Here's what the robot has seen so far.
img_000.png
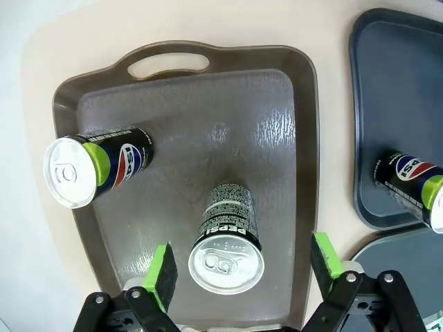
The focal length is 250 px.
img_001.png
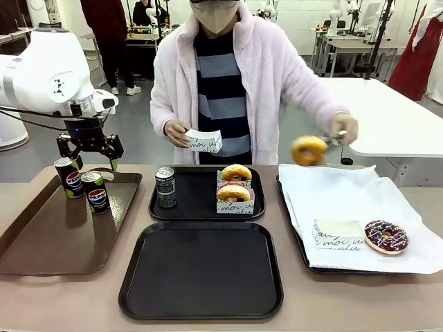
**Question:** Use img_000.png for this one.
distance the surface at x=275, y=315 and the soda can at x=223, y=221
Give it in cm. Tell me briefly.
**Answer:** roughly 24.8 cm

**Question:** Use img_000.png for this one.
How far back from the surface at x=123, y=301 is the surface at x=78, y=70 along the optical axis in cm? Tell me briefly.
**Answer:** Close to 13.9 cm.

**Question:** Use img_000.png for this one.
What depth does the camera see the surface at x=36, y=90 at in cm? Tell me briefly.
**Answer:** 24.6 cm from the camera.

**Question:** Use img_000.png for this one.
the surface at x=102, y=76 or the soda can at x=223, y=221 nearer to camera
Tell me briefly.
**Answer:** the soda can at x=223, y=221

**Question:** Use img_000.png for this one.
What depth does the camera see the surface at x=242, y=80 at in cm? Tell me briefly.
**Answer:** Close to 24.6 cm.

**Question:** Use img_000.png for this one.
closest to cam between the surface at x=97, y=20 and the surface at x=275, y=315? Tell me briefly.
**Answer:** The nearer one is the surface at x=97, y=20.

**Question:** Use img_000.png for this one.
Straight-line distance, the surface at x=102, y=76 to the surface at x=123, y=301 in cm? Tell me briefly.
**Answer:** The distance is about 22.7 cm.

